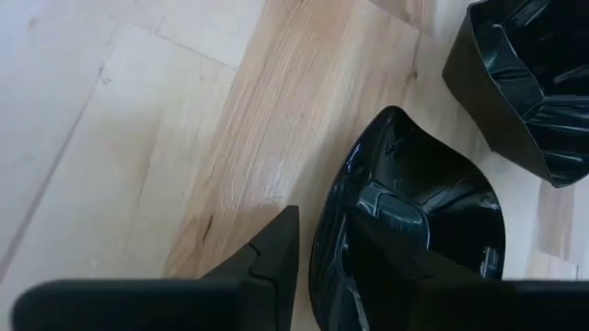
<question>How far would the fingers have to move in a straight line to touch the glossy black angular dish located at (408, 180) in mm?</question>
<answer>37 millimetres</answer>
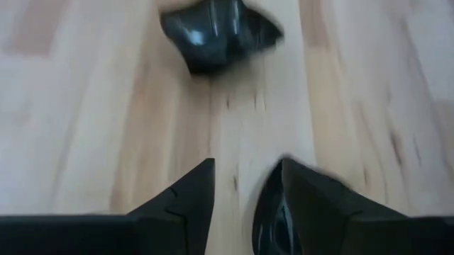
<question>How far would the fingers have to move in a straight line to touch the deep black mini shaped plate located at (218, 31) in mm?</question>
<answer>142 millimetres</answer>
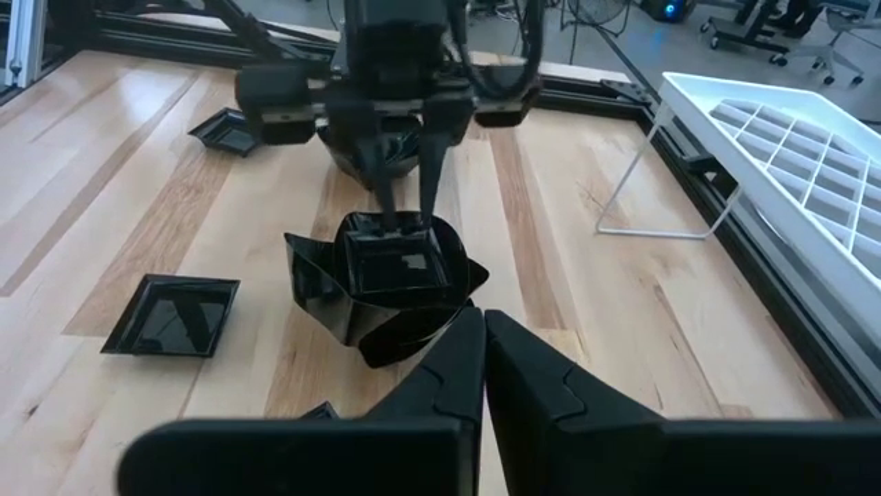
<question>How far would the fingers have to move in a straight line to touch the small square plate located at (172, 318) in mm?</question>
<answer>261 millimetres</answer>
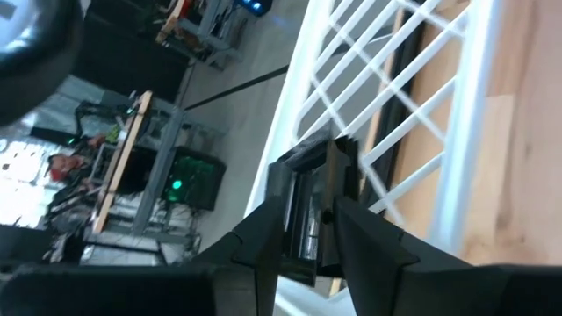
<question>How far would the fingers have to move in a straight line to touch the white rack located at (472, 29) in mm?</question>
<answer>95 millimetres</answer>
